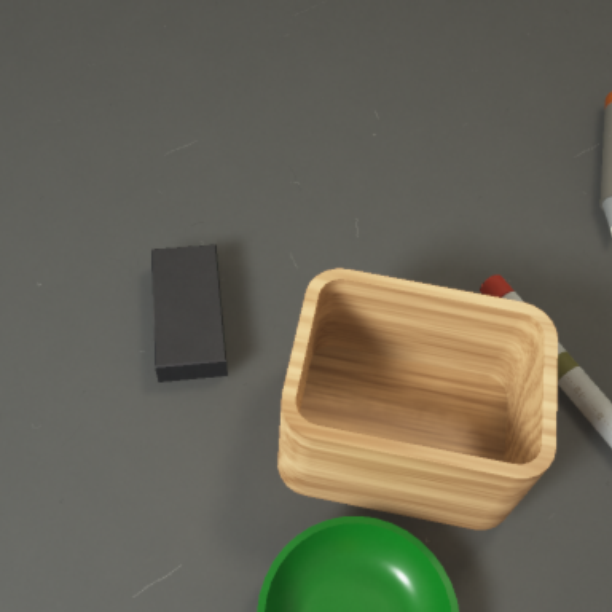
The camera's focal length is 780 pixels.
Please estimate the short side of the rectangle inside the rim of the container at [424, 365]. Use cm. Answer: Around 7.0 cm.
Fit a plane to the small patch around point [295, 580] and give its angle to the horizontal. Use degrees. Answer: Around 42 deg.
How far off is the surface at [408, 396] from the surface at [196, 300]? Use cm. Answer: Around 11.3 cm.
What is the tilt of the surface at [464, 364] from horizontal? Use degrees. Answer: Around 88 deg.
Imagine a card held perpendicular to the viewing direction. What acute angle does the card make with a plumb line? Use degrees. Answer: Around 57 deg.
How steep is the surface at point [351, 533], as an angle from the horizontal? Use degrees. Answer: Around 57 deg.
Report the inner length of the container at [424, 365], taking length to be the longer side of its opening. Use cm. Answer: Around 9.7 cm.
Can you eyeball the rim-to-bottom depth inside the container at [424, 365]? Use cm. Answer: Around 5.9 cm.
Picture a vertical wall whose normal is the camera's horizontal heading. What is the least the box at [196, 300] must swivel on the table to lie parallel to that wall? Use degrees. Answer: Around 82 deg.
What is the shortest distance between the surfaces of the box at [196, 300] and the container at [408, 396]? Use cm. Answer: Around 3.3 cm.
